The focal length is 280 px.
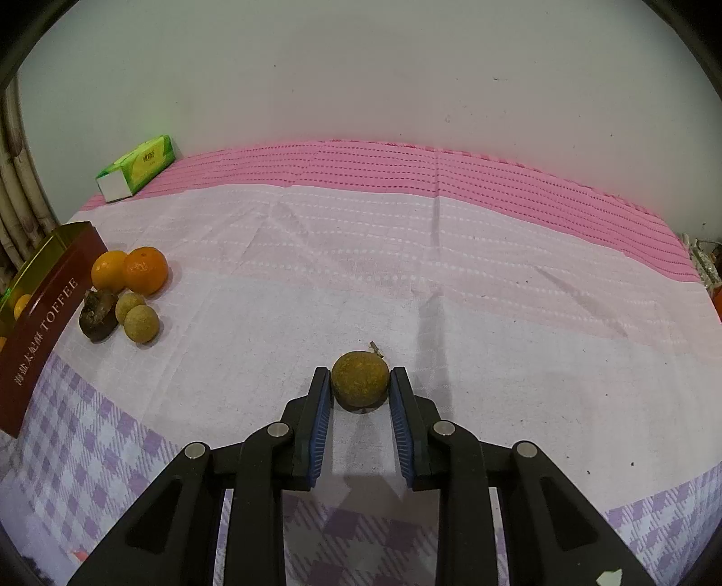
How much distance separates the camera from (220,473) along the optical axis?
0.06 metres

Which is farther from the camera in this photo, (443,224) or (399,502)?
(443,224)

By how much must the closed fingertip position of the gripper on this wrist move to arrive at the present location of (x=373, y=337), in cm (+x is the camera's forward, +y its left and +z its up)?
(1.8, -0.6, 1.9)

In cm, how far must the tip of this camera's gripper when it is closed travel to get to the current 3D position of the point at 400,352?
2.6

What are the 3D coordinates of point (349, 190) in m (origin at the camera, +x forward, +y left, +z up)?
(0.254, 0.010, 0.111)

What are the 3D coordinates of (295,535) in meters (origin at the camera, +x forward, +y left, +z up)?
(0.083, 0.026, -0.094)

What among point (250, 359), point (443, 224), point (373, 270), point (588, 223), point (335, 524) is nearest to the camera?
point (335, 524)

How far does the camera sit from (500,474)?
0.06 m

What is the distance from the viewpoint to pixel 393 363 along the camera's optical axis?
13.7cm

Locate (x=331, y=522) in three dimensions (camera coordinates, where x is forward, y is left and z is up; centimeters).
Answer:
(8.8, 1.2, -8.9)

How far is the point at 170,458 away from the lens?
0.10 m

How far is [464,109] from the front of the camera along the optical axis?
0.28 meters

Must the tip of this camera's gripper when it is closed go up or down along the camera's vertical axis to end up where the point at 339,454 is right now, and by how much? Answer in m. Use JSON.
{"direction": "down", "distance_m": 0.028}

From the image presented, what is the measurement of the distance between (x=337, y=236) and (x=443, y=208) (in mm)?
101

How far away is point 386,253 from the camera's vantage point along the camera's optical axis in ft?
0.63

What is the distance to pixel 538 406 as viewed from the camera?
116mm

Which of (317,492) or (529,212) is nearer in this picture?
(317,492)

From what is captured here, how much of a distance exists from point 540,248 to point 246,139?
17.08 inches

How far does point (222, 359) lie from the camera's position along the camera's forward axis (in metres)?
0.14

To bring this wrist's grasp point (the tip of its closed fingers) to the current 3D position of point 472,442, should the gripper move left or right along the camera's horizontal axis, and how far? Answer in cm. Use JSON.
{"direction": "right", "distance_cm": 3.2}

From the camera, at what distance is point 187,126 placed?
0.34 m

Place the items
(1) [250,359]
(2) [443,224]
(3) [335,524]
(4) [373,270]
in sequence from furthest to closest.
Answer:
(2) [443,224]
(4) [373,270]
(1) [250,359]
(3) [335,524]

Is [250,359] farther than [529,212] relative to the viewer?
No

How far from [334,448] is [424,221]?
182 millimetres

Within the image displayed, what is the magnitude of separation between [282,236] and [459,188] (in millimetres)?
186

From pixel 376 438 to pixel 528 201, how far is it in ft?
0.95

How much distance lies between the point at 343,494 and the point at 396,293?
0.379 ft
